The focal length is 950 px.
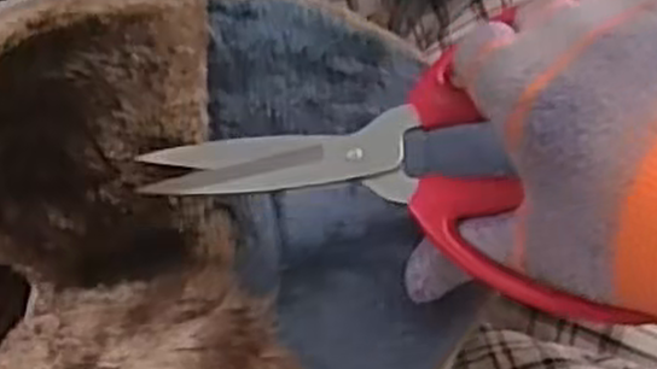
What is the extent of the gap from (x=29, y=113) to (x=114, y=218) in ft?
0.166

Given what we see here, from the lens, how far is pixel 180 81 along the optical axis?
1.098ft

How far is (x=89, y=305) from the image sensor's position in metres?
0.354

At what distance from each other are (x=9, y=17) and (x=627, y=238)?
20.3 cm

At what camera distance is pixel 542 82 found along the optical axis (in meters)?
0.264

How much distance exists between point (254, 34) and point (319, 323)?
10.4 cm

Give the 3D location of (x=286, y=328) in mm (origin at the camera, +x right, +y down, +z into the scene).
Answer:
(-15, 51, 333)

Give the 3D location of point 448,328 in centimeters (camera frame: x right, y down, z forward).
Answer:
(3.9, 4.8, 31.5)

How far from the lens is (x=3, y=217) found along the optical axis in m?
0.366

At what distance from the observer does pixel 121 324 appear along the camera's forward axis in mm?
342

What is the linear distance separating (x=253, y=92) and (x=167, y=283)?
0.255 ft

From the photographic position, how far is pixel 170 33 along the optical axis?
33.1 centimetres

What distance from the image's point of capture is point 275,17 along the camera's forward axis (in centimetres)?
34.0

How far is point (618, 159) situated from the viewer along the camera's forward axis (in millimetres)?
252

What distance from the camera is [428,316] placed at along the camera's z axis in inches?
12.50

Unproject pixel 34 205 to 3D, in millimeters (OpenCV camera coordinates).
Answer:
(-114, 8, 361)
